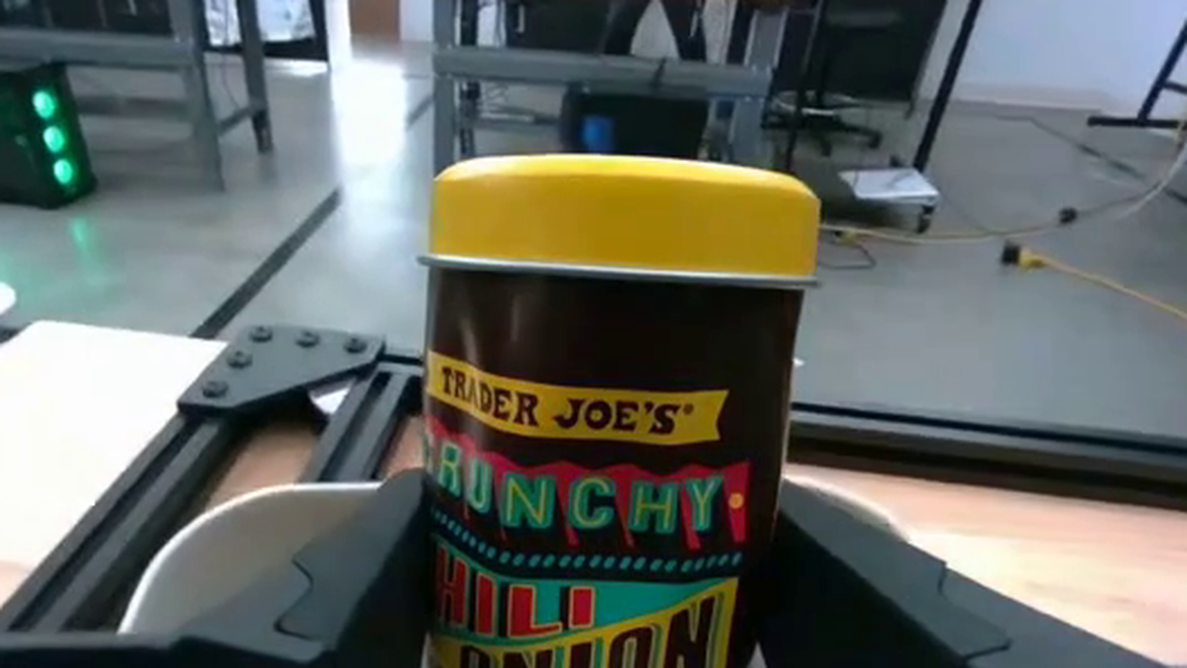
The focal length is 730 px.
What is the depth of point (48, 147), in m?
3.02
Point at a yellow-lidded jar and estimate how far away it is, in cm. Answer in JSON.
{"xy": [621, 452], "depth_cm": 7.5}
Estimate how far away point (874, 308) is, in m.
2.46
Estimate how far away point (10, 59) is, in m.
2.93
